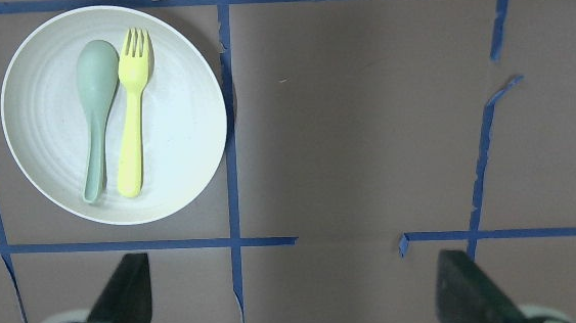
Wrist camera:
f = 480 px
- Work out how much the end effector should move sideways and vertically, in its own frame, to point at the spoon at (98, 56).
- 6.2in left and 2.4in up
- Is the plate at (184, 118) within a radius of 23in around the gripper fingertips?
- yep
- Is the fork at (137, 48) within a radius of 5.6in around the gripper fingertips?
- nope
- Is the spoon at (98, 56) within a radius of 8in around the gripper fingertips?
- nope
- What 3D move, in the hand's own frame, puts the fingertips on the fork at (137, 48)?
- 4.8in left, 2.7in up and 10.7in forward
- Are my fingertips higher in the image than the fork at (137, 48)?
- nope
